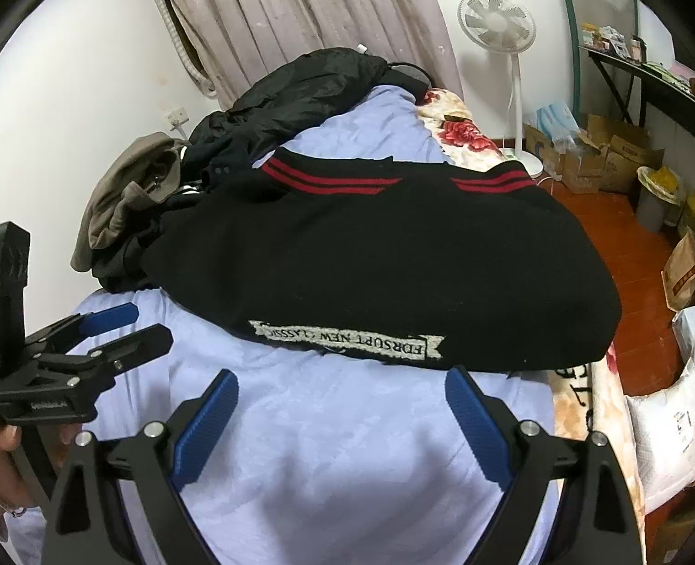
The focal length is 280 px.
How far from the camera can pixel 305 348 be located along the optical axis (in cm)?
26.1

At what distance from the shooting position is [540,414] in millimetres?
177

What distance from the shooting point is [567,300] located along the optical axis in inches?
6.46

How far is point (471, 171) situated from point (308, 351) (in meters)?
0.339

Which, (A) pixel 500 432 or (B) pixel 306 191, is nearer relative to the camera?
(A) pixel 500 432

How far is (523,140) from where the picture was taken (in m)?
1.205

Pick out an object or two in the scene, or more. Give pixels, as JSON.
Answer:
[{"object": "standing fan", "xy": [500, 23]}]

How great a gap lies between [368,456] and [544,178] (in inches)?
57.30

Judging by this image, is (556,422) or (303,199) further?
(303,199)

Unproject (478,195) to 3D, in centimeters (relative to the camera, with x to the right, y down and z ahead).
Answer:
(13.1, -8.8, 24.8)

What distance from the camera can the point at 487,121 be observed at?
1.162 m

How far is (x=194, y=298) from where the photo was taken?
0.298 metres

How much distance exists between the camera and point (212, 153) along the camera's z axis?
1.667 ft

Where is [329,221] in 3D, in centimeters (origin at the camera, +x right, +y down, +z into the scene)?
(-2.0, -7.0, 31.2)

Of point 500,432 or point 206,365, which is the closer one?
point 500,432

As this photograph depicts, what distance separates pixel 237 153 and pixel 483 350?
0.592 metres

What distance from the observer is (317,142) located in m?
0.619

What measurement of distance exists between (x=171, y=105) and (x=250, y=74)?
0.424 metres
